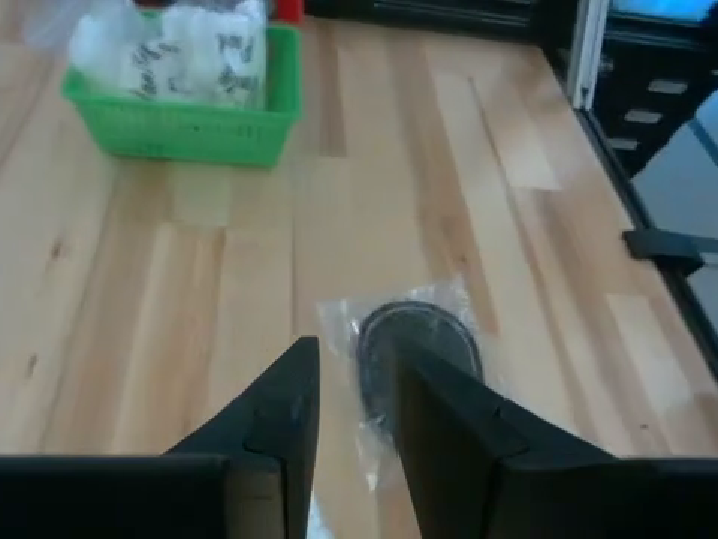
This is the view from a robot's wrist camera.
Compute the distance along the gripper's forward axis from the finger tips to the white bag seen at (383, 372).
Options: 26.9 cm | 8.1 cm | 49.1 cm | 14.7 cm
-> 14.7 cm
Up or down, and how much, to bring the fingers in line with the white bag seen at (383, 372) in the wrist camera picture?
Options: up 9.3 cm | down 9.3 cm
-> down 9.3 cm
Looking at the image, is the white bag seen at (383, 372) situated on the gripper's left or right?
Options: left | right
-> right
